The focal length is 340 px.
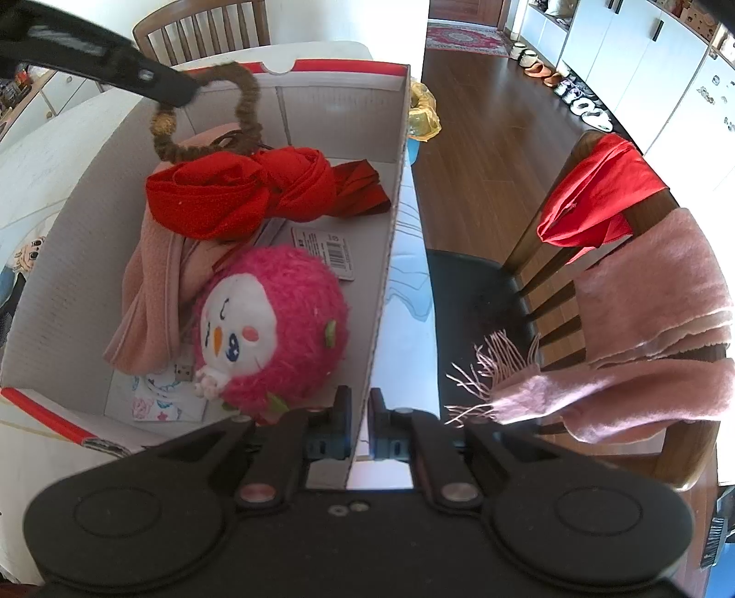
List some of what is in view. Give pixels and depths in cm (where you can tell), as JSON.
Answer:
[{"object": "red cloth", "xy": [240, 192], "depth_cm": 16.3}, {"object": "yellow bag", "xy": [421, 115], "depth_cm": 100.6}, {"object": "open cardboard box", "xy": [390, 219]}, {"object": "band", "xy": [247, 105]}, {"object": "pink scarf", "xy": [642, 322], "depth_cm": 30.8}, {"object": "wooden chair", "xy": [550, 258]}]

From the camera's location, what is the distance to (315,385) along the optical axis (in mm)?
168

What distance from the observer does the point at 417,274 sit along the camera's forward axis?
0.857 ft

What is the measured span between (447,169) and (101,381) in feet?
4.517

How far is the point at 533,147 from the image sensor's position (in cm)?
137.7

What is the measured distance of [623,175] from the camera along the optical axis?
1.006ft

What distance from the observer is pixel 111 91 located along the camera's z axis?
1.335 feet

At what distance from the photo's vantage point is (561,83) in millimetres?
1568

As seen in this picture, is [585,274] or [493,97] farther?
[493,97]

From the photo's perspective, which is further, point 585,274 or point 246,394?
point 585,274

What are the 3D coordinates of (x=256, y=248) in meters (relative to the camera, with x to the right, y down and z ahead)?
(-0.058, -0.035, 0.174)

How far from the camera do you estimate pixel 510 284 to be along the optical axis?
2.026ft

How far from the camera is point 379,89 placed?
0.222 metres

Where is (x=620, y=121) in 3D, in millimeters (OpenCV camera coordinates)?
(1445, -1092, 1290)

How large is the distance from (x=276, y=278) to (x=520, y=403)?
1.560 ft

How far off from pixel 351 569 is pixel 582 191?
483 mm

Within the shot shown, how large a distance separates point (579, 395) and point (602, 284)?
15.2cm

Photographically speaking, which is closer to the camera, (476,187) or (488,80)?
(476,187)
